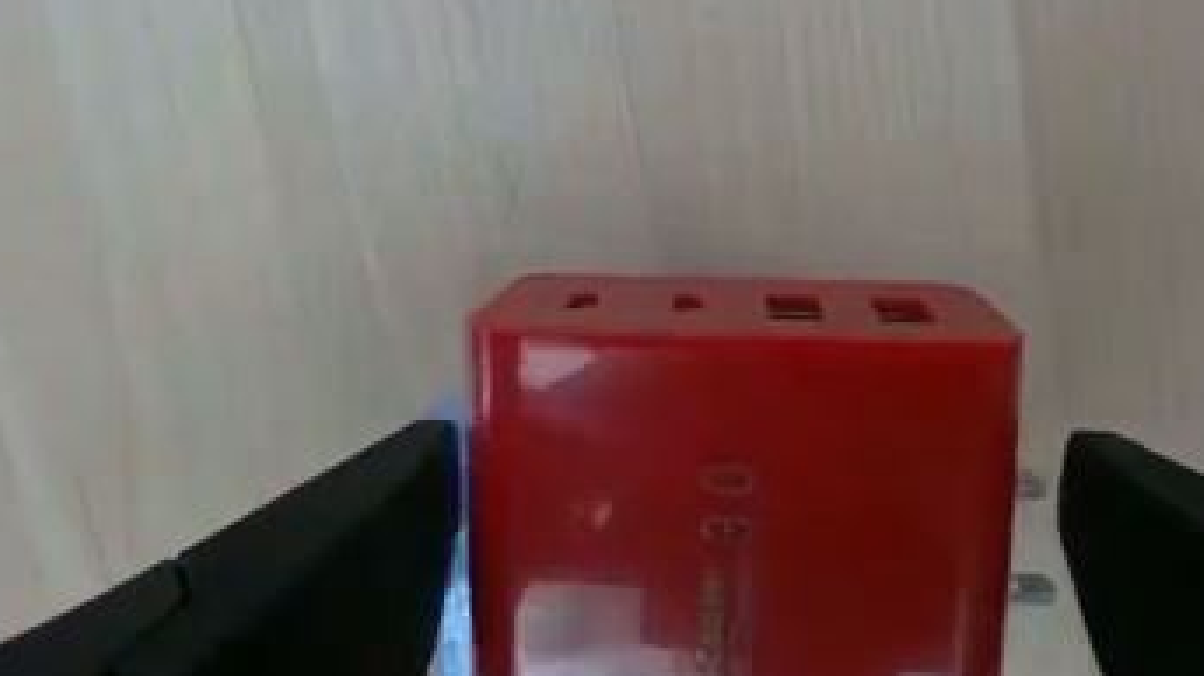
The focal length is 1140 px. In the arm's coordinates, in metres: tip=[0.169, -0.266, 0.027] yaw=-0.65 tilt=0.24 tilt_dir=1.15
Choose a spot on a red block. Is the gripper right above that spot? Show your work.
Red block: pixel (743, 565)
Going straight down, the gripper lands at: (755, 475)
Error right in the picture ≈ -0.001 m
Error up in the picture ≈ -0.002 m
Picture right, in the arm's axes = (cos(yaw), sin(yaw)) = (cos(-0.65), sin(-0.65)) = (0.796, -0.605)
Picture up, in the arm's axes = (-sin(yaw), cos(yaw)) = (0.605, 0.796)
Move = error right · picture right + error up · picture up = -0.001 · (0.796, -0.605) + (-0.002) · (0.605, 0.796) = (-0.002, -0.001) m
New position = tip + move = (0.169, -0.266) + (-0.002, -0.001) = (0.167, -0.267) m
Length of the move = √((-0.002)² + (-0.001)²) = 0.002 m
Lined up (within 0.02 m)? 0.002 < 0.02, so yes
